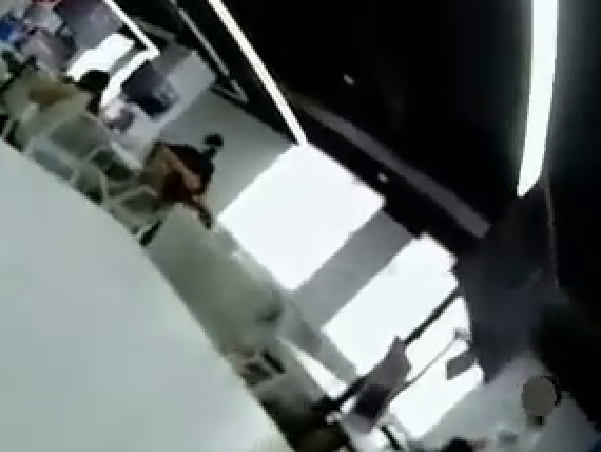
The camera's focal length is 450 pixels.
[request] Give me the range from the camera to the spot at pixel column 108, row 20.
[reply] From the viewpoint of this photo, the spot at pixel column 108, row 20 is 3006 millimetres away.
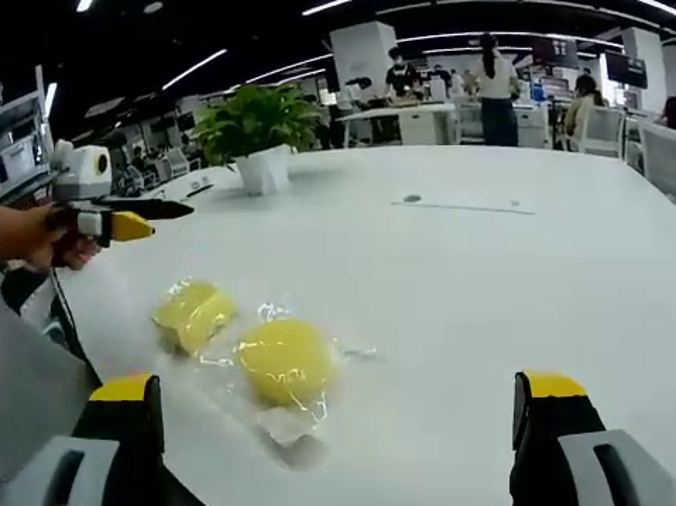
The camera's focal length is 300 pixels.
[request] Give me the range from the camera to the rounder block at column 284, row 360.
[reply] From the viewpoint of this photo, the rounder block at column 284, row 360 is 235 millimetres away.
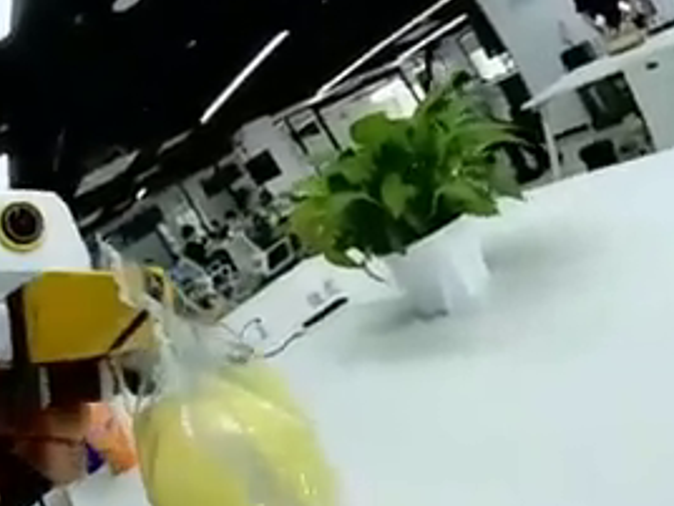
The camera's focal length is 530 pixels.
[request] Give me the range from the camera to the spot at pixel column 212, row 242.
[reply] From the viewpoint of this photo, the spot at pixel column 212, row 242 is 5699 millimetres away.
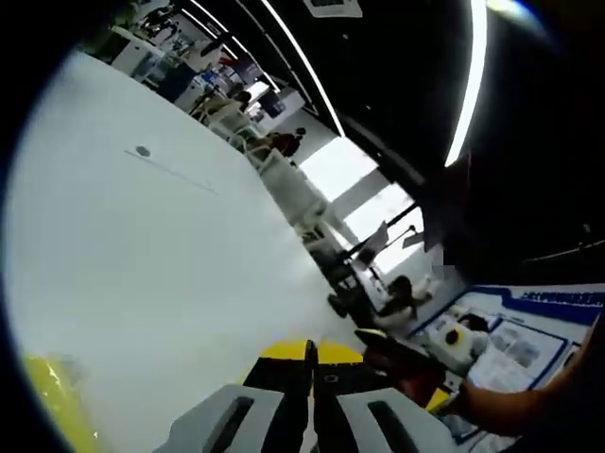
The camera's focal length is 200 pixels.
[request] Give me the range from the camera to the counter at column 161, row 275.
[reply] From the viewpoint of this photo, the counter at column 161, row 275 is 199 millimetres away.
